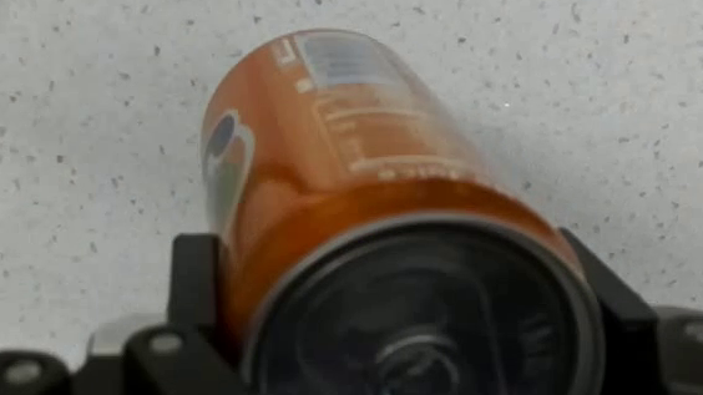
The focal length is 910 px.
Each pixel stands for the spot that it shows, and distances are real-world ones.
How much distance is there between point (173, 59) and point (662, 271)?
7.93 inches

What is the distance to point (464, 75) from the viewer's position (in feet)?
1.069

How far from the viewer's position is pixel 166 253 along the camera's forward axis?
0.339 meters

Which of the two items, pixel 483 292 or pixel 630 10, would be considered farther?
pixel 630 10

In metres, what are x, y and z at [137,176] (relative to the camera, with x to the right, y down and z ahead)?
(-0.078, -0.008, 0.325)

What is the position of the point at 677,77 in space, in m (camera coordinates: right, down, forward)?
(0.111, -0.042, 0.337)

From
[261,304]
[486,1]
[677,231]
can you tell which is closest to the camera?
[261,304]

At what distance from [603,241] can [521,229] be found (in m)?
0.234

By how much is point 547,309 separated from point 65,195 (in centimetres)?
22.7

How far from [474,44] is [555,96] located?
0.117 ft

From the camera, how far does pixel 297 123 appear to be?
16.1 cm

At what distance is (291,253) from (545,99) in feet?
0.714

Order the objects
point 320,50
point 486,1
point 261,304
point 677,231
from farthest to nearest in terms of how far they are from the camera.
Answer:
point 677,231 > point 486,1 > point 320,50 > point 261,304

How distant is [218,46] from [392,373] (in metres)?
0.192

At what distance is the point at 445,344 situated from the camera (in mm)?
143

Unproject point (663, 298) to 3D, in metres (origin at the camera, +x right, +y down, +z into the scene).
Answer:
(0.117, 0.039, 0.373)

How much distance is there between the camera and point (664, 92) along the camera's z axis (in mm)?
338

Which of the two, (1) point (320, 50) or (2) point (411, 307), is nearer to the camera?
(2) point (411, 307)

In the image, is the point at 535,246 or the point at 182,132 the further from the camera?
the point at 182,132

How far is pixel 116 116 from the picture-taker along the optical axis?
12.39 inches

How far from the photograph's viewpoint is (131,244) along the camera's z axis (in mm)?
336

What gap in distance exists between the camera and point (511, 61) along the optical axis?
12.84 inches

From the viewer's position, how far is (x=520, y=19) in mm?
321
